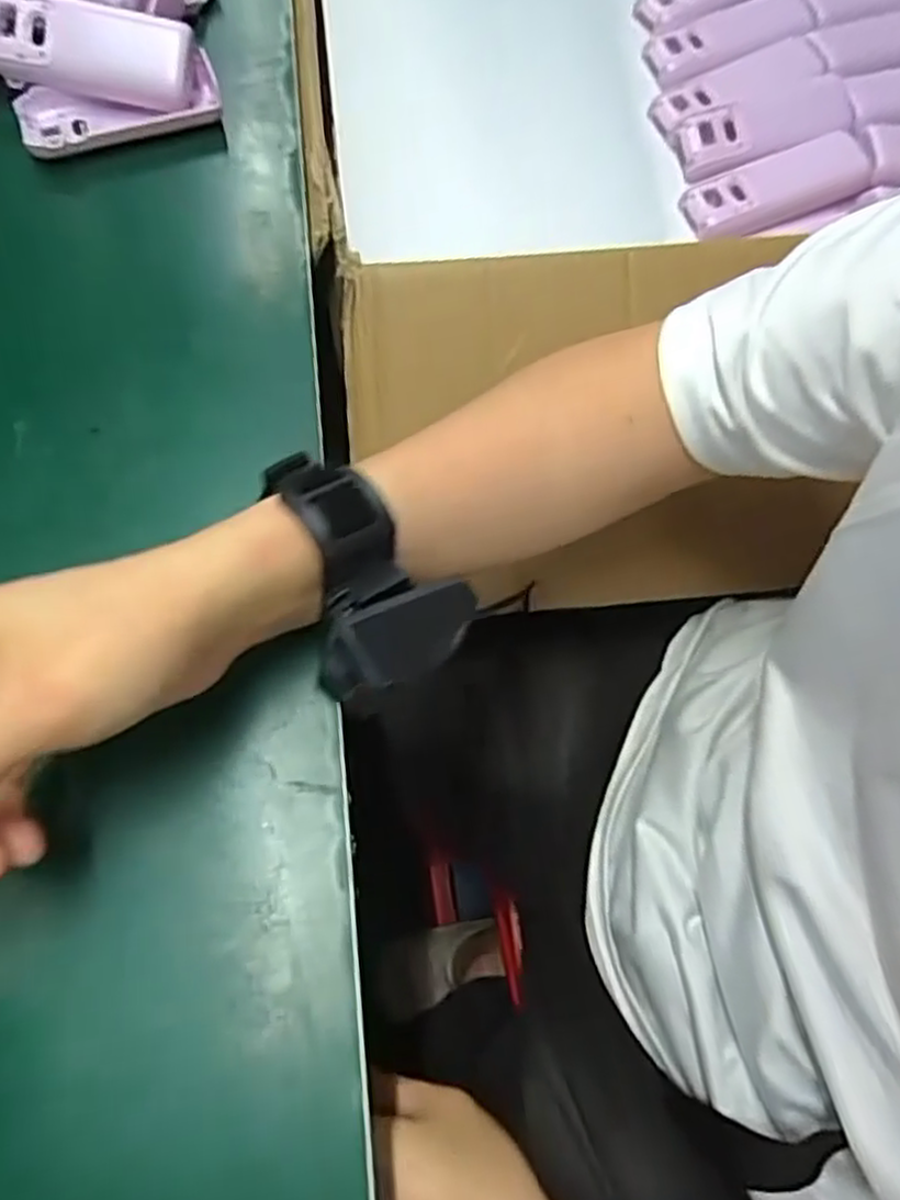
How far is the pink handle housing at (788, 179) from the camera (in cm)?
48.8
